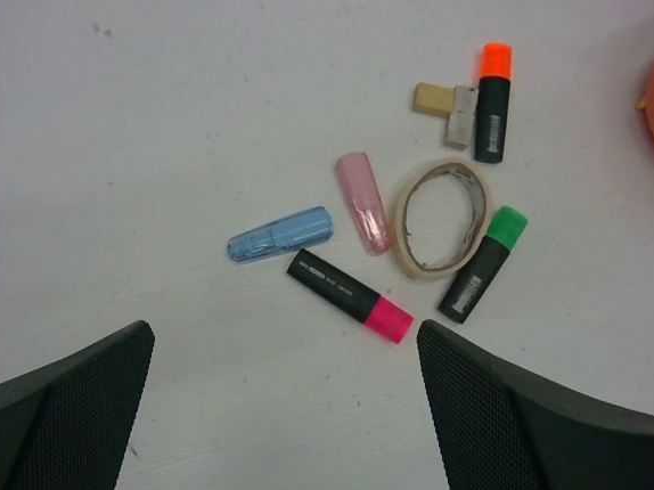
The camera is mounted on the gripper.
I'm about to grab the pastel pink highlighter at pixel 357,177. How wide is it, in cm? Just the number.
2.6
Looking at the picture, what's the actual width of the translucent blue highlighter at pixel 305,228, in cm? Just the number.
2.5
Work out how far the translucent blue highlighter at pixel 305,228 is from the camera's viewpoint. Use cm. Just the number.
35.0
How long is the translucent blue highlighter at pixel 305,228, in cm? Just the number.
8.5
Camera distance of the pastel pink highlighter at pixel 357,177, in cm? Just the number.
36.0
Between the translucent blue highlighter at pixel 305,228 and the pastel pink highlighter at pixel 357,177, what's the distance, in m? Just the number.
0.060
